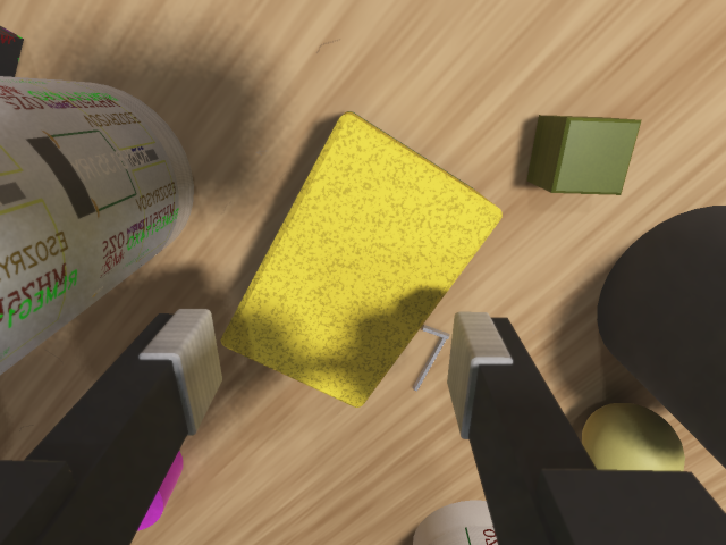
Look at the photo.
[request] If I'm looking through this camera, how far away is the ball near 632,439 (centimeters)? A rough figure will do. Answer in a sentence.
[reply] From the lens, the ball near 632,439 is about 18 cm away.
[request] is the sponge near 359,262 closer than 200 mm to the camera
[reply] yes
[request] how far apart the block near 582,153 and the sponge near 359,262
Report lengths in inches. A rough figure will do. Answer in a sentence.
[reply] The distance of the block near 582,153 from the sponge near 359,262 is about 3 in.
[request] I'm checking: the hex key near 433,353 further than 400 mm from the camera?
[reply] no
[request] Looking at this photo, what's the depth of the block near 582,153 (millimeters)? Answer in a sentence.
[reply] Looking through the camera, the block near 582,153 is about 135 mm away.
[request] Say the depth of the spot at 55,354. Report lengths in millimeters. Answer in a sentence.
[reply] The estimated depth of the spot at 55,354 from the camera is 191 mm.
